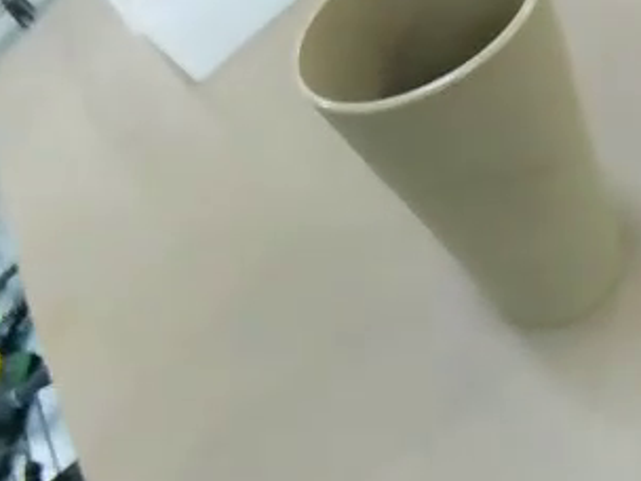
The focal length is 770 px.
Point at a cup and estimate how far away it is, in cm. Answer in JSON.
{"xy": [464, 119], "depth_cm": 21.9}
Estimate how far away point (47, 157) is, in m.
0.65
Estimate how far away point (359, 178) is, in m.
0.44
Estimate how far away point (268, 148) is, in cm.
49.2
